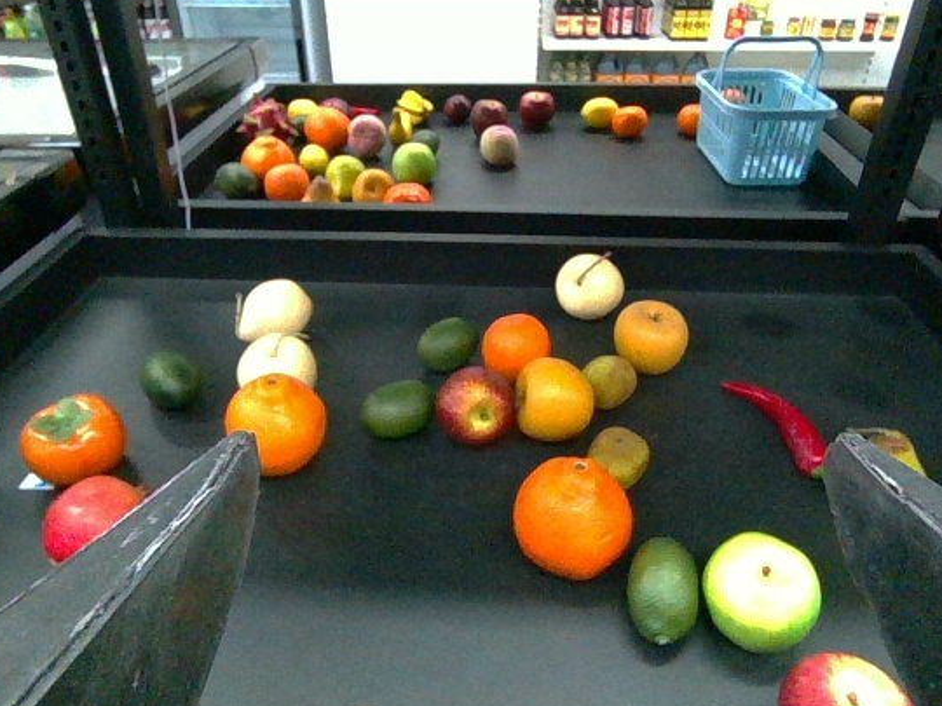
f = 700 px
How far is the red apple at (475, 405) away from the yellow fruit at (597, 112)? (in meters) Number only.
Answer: 1.084
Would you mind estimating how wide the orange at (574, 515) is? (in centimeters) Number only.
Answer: 9.8
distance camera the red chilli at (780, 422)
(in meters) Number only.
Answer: 0.715
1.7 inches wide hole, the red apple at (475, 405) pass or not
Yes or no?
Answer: no
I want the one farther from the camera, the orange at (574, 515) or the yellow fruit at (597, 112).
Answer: yellow fruit
